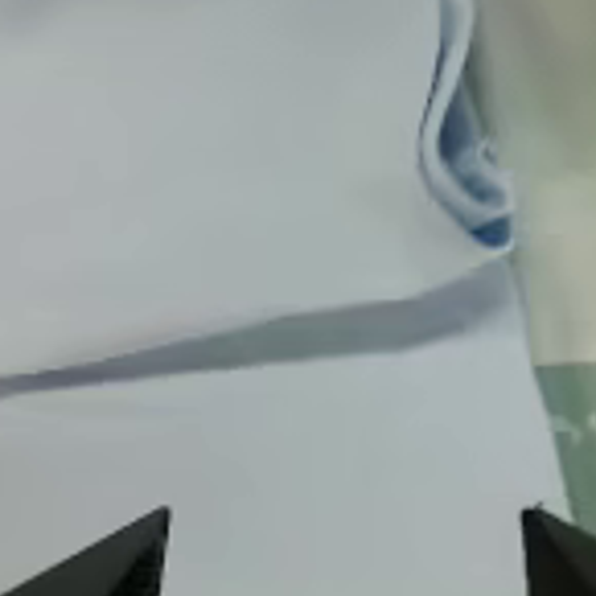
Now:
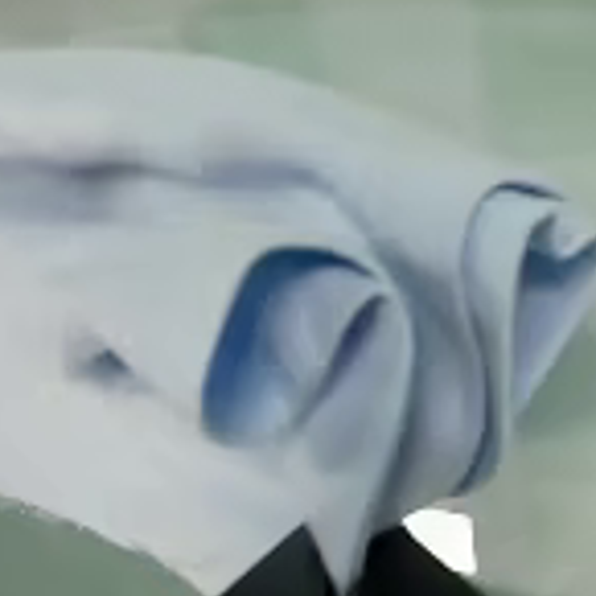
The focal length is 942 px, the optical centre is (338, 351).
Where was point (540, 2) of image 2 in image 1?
out of view
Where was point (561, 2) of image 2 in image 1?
out of view
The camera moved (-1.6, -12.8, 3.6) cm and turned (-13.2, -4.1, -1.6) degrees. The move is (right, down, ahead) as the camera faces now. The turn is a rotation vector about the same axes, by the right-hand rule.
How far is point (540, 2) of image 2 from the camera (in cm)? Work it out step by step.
In image 1: out of view, so can't triangulate
Estimated depth ≈ 17.2 cm
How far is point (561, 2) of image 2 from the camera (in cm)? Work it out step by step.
In image 1: out of view, so can't triangulate
Estimated depth ≈ 17.0 cm
